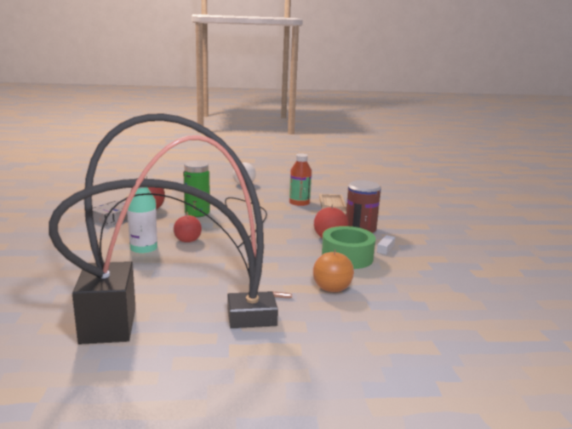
[request] farther from camera: the bottle at pixel (300, 181) or the block at pixel (386, 244)?
(1) the block
(2) the bottle
[reply] (2)
[request] distance from camera to the jar at pixel (200, 180)?
(1) 122.9 cm
(2) 71.8 cm
[reply] (1)
[request] Distance of point (384, 228) from the lens?
(1) 124.5 cm
(2) 489.6 cm
(3) 62.8 cm
(4) 246.9 cm
[reply] (1)
[request] Need to know the nearer one: point (373, 243) or the tray at pixel (332, 199).
(1) the tray at pixel (332, 199)
(2) point (373, 243)
[reply] (2)
